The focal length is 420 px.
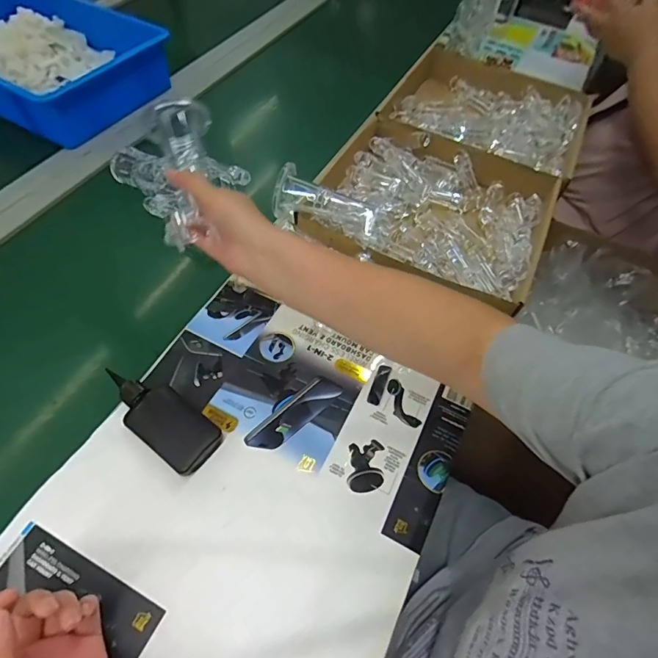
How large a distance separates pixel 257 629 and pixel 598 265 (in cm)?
74.1

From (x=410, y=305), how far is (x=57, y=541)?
0.375 meters

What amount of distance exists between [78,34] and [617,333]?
3.674 feet

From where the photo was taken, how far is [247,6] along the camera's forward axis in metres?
1.344

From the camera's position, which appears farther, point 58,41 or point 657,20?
point 58,41

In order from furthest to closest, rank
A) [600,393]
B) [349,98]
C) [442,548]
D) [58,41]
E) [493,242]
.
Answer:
[349,98]
[58,41]
[493,242]
[442,548]
[600,393]

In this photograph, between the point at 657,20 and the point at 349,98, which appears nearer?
the point at 657,20

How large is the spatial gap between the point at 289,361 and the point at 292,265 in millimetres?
149

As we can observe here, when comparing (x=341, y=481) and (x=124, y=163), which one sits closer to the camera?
(x=341, y=481)

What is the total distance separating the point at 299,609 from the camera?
35.8cm

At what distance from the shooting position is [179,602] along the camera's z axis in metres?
0.354

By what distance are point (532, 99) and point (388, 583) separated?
2.741ft

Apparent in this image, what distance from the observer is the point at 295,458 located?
0.425 meters

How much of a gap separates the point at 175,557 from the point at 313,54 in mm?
1251

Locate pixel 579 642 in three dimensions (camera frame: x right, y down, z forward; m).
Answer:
(0.139, 0.174, 0.232)

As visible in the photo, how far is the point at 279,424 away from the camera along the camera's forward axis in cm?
44.4

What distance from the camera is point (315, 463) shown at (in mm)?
424

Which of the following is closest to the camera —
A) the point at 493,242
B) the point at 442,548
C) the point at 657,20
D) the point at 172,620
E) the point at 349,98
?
the point at 172,620

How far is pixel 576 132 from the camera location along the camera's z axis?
2.349ft

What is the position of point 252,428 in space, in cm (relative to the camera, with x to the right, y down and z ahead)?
(-8.0, 10.5, 44.0)

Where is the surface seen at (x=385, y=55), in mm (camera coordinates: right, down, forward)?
(155, -744, 1138)

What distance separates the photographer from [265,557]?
37.7 centimetres

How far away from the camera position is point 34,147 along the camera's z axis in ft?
2.923
